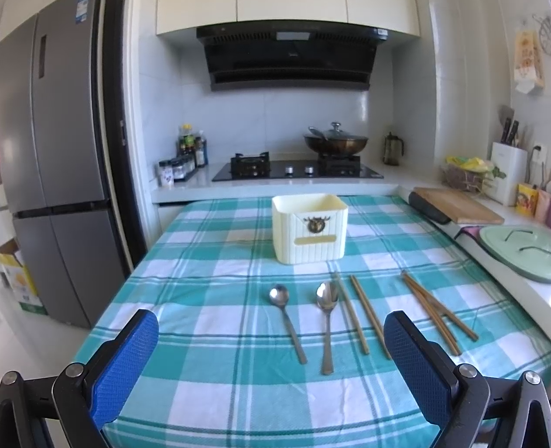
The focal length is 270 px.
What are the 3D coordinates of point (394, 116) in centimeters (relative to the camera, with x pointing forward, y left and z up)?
(140.9, -70.7, 64.6)

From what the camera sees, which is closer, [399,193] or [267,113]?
[399,193]

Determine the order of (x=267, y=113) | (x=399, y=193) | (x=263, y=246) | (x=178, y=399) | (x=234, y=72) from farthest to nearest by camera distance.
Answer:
(x=267, y=113), (x=234, y=72), (x=399, y=193), (x=263, y=246), (x=178, y=399)

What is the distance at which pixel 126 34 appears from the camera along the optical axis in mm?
699

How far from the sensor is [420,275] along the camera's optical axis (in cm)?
52.9

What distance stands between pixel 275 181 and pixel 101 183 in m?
0.717

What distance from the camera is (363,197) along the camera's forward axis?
1.015m

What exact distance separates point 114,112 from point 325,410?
1068 mm

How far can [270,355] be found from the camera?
1.185 ft

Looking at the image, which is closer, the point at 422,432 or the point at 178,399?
the point at 422,432

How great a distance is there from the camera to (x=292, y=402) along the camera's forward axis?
28.2 centimetres

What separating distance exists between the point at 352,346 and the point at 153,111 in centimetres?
113.2

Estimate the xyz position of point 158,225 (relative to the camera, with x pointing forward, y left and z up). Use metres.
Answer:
(1.067, 0.494, -0.005)

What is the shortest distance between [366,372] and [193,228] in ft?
2.103

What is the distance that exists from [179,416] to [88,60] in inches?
46.61

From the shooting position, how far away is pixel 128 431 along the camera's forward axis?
0.221 meters

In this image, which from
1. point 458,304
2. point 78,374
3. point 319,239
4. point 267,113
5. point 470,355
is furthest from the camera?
point 267,113

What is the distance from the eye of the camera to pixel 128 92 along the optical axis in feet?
2.605

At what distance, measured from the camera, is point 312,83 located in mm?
1299

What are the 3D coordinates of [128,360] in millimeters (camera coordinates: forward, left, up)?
(78, 53, -49)

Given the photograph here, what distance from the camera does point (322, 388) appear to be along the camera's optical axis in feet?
0.983

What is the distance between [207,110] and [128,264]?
0.938 m

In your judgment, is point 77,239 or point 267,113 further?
point 267,113
